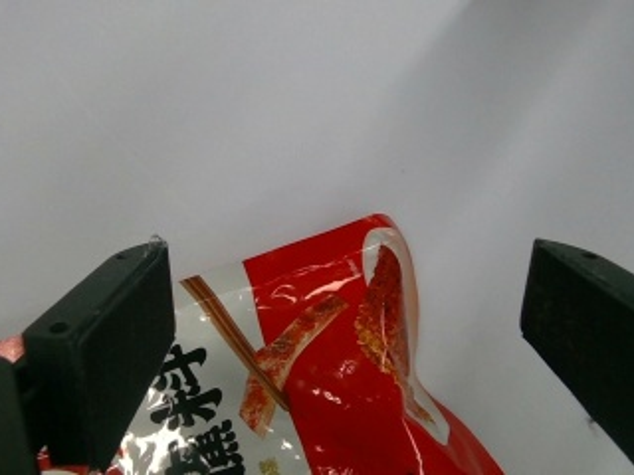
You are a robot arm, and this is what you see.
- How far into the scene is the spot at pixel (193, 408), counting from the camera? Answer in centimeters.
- Approx. 14.3 cm
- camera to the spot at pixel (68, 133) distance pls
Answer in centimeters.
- Approx. 18.1 cm
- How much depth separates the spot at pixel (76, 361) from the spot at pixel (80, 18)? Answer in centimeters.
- Approx. 13.7 cm
